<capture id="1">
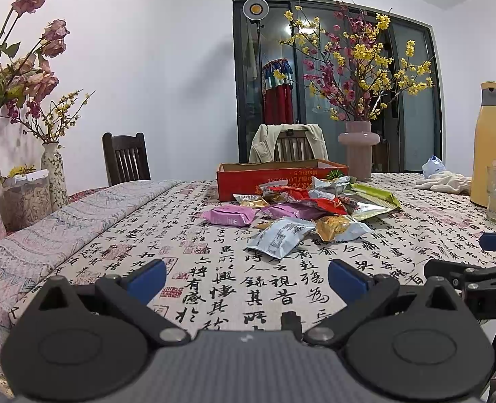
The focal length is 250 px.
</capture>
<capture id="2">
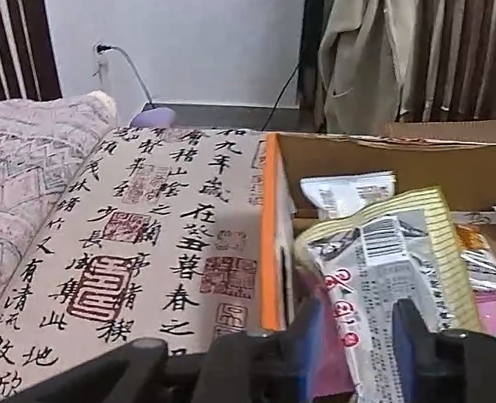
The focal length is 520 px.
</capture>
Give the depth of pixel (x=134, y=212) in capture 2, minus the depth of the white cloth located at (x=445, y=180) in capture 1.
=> -19.2 cm.
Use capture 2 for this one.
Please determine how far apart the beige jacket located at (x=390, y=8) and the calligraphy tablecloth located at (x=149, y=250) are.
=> 81.9 cm.
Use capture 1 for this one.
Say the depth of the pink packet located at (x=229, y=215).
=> 42.0 cm.
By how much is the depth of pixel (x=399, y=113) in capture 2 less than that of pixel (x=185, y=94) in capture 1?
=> 90.3 cm.
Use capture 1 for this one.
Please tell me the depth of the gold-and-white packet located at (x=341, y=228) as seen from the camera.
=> 32.8 cm.
